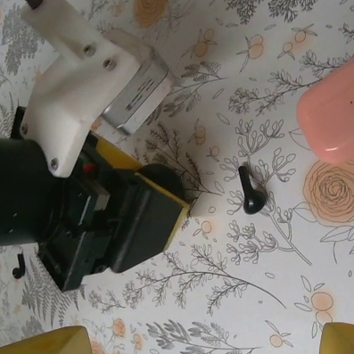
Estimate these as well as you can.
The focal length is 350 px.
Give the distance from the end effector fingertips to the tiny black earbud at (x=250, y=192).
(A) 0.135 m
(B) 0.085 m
(A) 0.135 m

